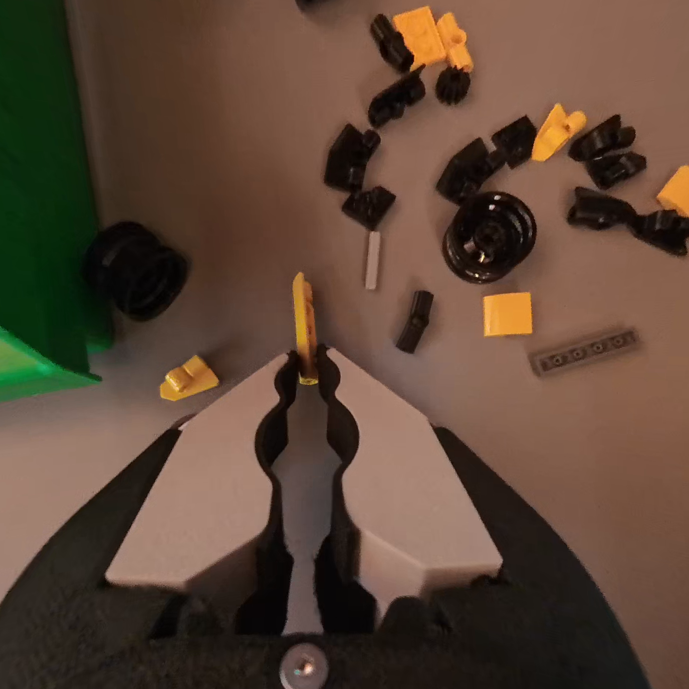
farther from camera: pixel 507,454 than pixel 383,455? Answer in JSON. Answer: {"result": true}
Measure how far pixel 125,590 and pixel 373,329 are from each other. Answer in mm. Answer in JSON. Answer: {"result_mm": 126}
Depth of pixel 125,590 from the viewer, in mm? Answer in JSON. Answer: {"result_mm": 56}
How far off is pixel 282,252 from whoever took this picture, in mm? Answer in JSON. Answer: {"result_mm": 171}
